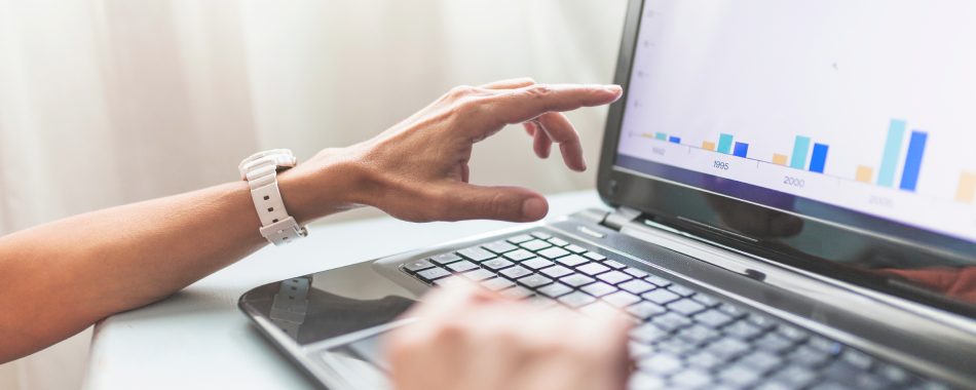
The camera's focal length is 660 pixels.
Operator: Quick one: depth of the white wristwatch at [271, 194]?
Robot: About 37.1 cm
